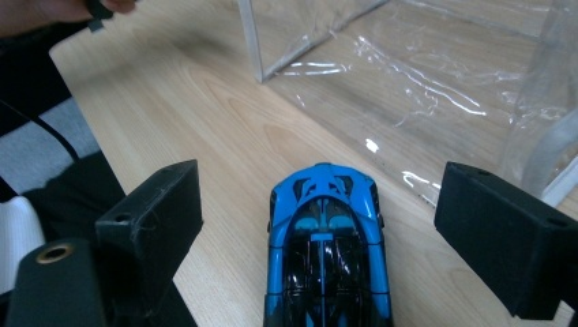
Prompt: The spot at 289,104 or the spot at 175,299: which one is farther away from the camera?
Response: spot at 289,104

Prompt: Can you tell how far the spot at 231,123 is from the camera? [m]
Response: 0.273

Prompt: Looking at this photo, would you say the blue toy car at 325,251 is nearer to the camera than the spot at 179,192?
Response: Nope.

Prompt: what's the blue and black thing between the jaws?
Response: It's a toy sports car.

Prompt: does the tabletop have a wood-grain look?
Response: Yes, the tabletop is light with a wood-grain pattern.

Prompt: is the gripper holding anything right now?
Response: No, the jaws are open and nothing is gripped between them.

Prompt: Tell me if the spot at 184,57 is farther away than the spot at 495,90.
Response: Yep.

